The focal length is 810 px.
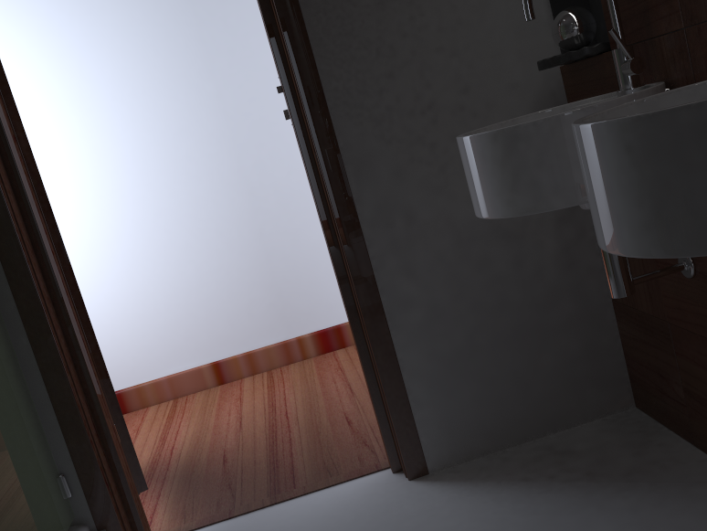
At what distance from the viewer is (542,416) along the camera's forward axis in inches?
86.5

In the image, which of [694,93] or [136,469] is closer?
[694,93]

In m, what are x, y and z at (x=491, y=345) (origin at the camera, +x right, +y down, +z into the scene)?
(0.37, 0.22, 2.15)

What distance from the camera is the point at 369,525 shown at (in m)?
2.00

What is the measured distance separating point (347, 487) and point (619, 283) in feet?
3.29

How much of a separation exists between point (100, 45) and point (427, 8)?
1.92 meters

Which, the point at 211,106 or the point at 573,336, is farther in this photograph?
the point at 211,106

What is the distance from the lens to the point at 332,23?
6.56ft

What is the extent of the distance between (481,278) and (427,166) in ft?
1.07

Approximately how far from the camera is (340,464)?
7.89 feet

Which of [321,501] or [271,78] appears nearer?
[321,501]

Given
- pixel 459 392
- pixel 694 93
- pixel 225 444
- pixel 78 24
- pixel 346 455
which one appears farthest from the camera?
pixel 78 24

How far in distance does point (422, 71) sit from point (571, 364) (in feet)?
2.88

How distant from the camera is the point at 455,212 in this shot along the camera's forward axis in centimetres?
210

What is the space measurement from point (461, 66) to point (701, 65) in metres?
0.72

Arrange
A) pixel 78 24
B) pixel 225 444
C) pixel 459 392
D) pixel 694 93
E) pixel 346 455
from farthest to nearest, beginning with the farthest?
pixel 78 24 > pixel 225 444 > pixel 346 455 > pixel 459 392 > pixel 694 93

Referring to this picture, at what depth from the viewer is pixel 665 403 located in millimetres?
2015

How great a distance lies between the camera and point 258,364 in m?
3.68

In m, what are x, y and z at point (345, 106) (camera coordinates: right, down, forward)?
(-0.02, -0.40, 2.03)

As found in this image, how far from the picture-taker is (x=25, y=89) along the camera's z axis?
3441mm

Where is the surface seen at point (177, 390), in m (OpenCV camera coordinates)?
(-0.79, 0.56, 3.65)

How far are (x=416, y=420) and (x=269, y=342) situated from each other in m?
1.63

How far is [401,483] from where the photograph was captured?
2177 mm
